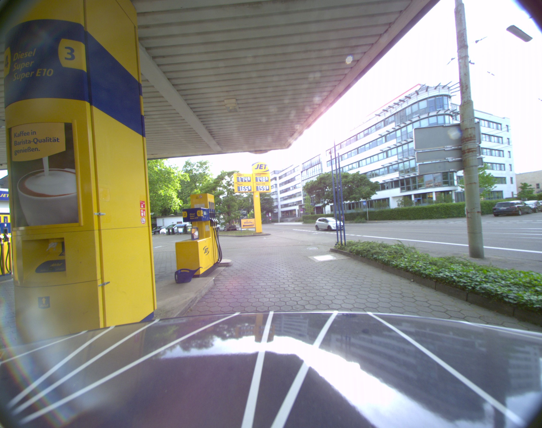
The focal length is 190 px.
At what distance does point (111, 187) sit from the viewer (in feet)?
7.28

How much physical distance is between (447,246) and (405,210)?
2079 cm

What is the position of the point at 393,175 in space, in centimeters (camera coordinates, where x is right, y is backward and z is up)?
(2319, -3642, 769)

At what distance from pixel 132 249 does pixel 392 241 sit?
12.9 metres

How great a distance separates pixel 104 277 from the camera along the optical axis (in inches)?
80.5

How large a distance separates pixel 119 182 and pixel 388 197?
142 ft

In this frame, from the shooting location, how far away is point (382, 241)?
11.7 meters

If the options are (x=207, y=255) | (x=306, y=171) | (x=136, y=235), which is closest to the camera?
(x=136, y=235)

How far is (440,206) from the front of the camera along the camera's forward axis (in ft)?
78.3

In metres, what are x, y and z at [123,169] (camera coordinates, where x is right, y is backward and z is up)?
(-1.88, -2.41, 0.59)

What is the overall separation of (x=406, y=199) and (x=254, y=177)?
27.2m

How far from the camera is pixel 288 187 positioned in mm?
75837

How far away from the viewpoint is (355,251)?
7.08m

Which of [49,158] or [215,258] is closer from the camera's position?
[49,158]

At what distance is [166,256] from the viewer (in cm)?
1046

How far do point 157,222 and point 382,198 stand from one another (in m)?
44.1

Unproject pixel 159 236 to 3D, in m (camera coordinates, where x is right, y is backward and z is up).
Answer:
(-16.16, -27.33, -2.87)

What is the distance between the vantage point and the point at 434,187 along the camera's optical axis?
31.0 metres

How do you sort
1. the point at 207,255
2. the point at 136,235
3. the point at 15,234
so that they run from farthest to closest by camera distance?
the point at 207,255, the point at 136,235, the point at 15,234

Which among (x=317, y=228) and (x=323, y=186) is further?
(x=323, y=186)

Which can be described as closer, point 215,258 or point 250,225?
point 215,258

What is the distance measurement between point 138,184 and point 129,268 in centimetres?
112

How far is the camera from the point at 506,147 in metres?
44.8
